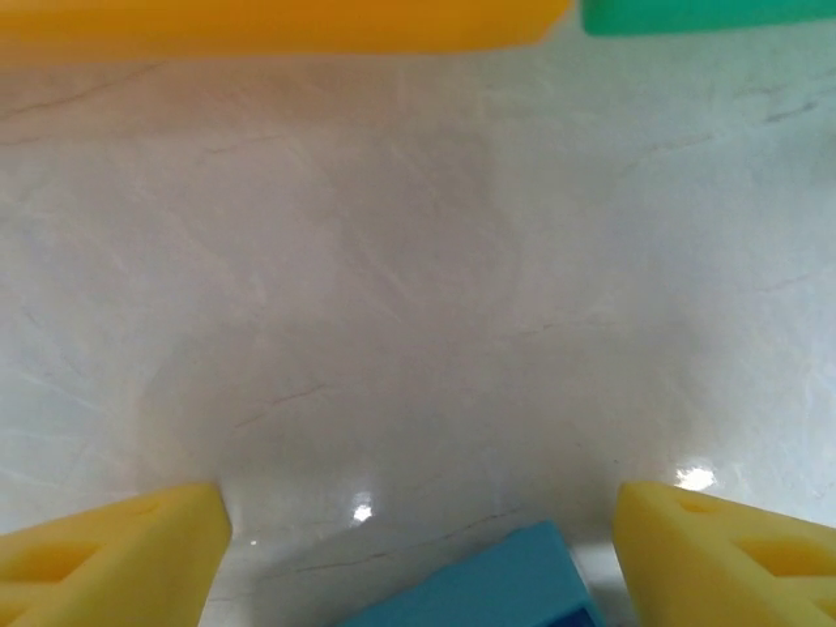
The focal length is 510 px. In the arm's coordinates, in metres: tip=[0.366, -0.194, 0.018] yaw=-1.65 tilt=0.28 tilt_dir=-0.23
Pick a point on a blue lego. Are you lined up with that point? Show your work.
Blue lego: pixel (524, 581)
Going straight down, the gripper lands at: (414, 506)
Error right in the image ≈ 0.018 m
Error up in the image ≈ -0.009 m
Image right, in the arm's axes = (cos(yaw), sin(yaw)) = (cos(-1.65), sin(-1.65)) = (-0.079, -0.997)
Image up, in the arm's axes = (-sin(yaw), cos(yaw)) = (0.997, -0.079)
Move = error right · image right + error up · image up = 0.018 · (-0.079, -0.997) + (-0.009) · (0.997, -0.079) = (-0.010, -0.017) m
New position = tip + move = (0.366, -0.194) + (-0.010, -0.017) = (0.356, -0.211) m
Distance to move = √((-0.010)² + (-0.017)²) = 0.01972 m
Lined up (within 0.02 m)? 0.01972 < 0.02, so yes
